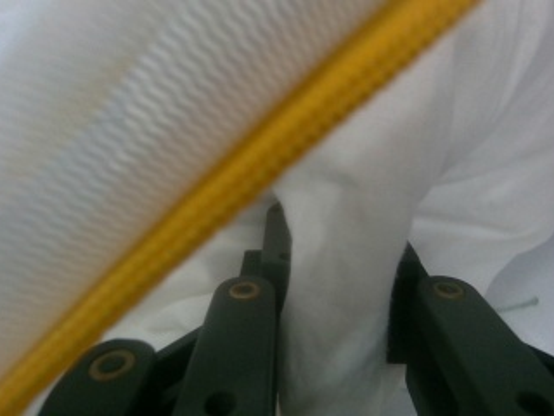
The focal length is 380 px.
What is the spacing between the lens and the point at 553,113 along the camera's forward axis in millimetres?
124

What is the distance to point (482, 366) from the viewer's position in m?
0.051

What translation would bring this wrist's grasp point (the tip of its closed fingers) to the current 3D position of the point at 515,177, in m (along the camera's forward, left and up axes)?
(0.002, -0.061, 0.017)

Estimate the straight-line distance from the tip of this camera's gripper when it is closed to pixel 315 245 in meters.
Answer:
0.034

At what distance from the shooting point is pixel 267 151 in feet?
0.297

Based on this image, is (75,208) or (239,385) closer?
(239,385)

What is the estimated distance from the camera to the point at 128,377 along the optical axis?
5.5cm

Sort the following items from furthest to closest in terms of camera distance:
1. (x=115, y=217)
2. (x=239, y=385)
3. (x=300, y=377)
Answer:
1. (x=115, y=217)
2. (x=300, y=377)
3. (x=239, y=385)

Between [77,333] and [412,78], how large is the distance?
0.338 feet

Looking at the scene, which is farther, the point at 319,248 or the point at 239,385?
the point at 319,248

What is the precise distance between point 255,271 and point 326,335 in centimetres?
2.1

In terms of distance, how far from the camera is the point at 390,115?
8.8cm

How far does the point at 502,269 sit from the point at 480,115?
46 millimetres

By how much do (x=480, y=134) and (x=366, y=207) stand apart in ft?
0.185

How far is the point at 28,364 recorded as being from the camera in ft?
0.307

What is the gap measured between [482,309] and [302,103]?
5.8cm

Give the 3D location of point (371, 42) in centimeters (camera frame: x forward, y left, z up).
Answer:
(8.9, -2.3, 4.0)

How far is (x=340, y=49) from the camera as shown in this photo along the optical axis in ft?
0.296

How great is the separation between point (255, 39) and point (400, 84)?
0.118 feet

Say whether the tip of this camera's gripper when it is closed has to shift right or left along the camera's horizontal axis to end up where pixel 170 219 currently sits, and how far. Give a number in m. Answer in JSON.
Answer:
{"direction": "left", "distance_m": 0.040}

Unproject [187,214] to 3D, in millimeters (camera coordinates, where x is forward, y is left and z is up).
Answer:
(95, 22, -2)

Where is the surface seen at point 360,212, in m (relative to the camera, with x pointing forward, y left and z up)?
(0.081, -0.018, -0.001)

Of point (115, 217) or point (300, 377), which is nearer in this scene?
point (300, 377)

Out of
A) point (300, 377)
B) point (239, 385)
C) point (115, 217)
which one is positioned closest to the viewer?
point (239, 385)

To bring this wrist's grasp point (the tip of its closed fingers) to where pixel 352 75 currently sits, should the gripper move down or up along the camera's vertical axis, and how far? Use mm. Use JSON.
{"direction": "up", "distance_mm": 39}

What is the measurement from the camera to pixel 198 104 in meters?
0.090

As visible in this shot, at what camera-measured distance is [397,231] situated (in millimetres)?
81
